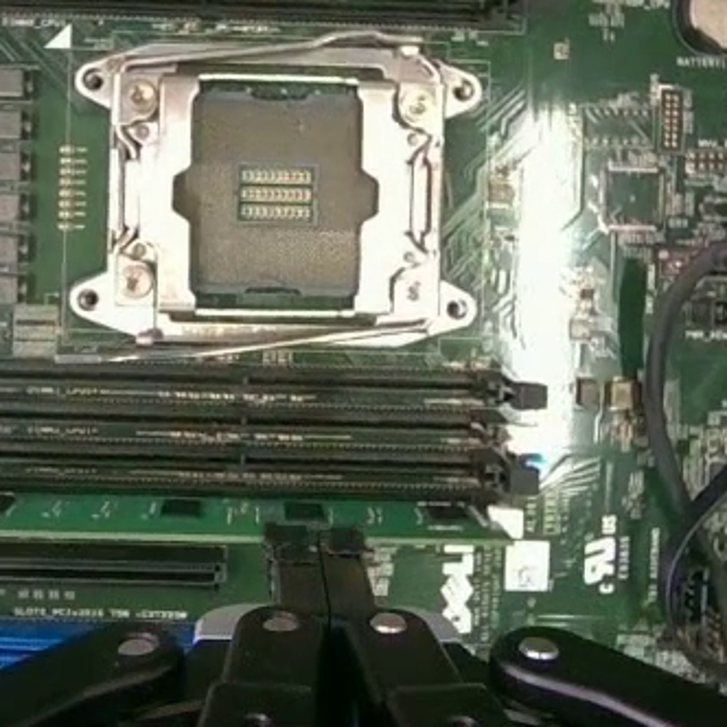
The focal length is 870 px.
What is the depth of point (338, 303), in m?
0.219
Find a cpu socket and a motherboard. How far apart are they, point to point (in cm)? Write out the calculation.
Cpu socket: pixel (272, 167), depth: about 21.9 cm
Motherboard: pixel (211, 204), depth: about 21.8 cm
Offset in the image plane: about 1.8 cm
Depth offset = 21.9 - 21.8 = 0.1 cm
Distance = sqrt(offset in the image plane^2 + depth offset^2) = sqrt(1.8^2 + 0.1^2) = 1.8 cm
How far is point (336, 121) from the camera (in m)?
0.219
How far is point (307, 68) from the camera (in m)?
0.219
